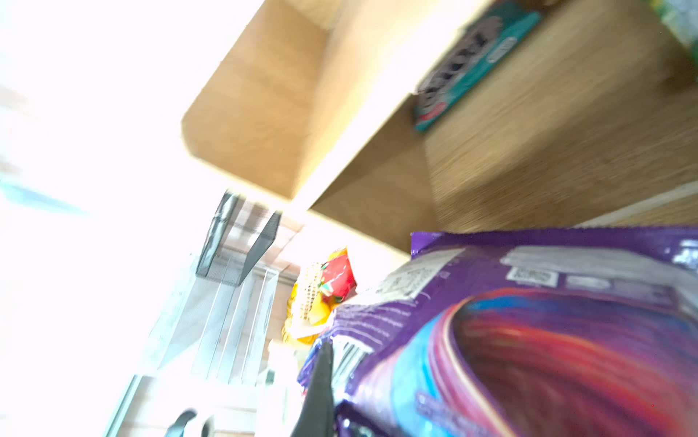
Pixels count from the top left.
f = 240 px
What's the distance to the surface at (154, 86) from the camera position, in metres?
That's 0.47 m.
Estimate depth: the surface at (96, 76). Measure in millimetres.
Its depth is about 466 mm.
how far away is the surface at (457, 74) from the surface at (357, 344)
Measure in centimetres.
Best guess: 29 cm.
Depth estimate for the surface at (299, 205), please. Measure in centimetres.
16 cm from the camera.
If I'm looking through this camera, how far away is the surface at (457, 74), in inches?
The surface at (457, 74) sits about 10 in away.
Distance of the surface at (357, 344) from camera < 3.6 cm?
no
